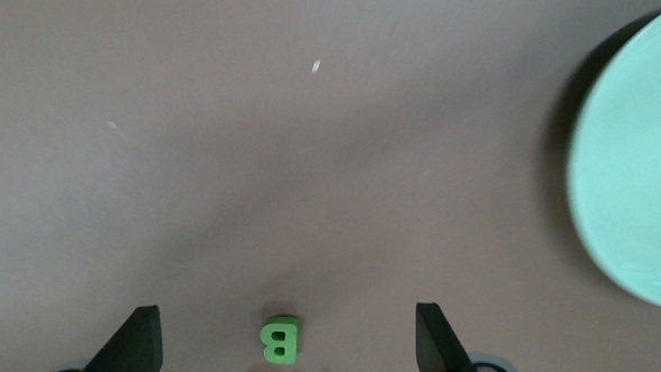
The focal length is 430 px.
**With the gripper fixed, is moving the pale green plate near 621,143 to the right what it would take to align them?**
no

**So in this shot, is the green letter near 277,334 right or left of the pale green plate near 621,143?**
left

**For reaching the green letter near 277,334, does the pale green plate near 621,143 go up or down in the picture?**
down

